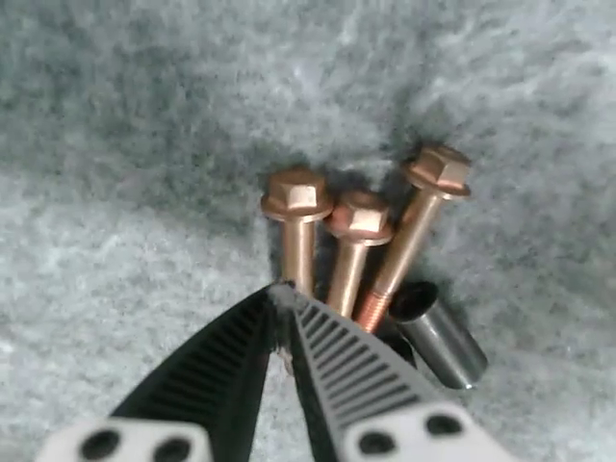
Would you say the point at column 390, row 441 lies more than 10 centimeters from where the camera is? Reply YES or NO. NO.
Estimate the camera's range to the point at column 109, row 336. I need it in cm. It's about 15.1 centimeters away.
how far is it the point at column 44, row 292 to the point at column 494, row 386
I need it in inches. Approximately 6.2 inches.
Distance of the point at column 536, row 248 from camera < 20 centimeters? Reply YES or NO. YES.
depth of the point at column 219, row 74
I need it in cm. Somewhere near 11.6 centimeters.
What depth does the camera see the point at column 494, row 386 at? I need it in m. I'd say 0.155 meters.
